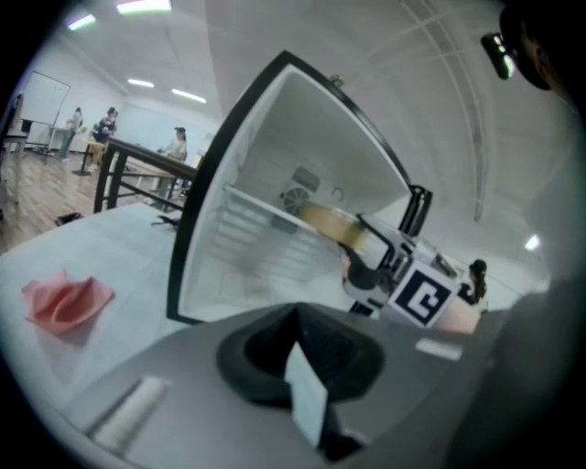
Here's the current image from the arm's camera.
- Please verify whether the lens is less than 20 centimetres from the surface at [249, 223]. Return a boolean.
- False
- How far is it from the surface at [328, 186] over to the surface at [362, 292]?
- Approx. 34.4 centimetres.
- Please tell me the depth of the surface at [178, 290] as seen from the camera.
- Approx. 15.4 centimetres.
- camera to the surface at [264, 236] distance pls
- Approx. 38.9 centimetres.
- Tell me whether the surface at [362, 292] is closer to the camera than the surface at [270, 153]. Return a boolean.
- True
- Need depth of the surface at [328, 186] from the camera.
- Approx. 40.8 centimetres.
- i need the depth for the surface at [171, 266]
- Approx. 14.3 centimetres.
- The surface at [264, 236] is how far from the surface at [270, 153]?
- Approx. 22.6 centimetres.
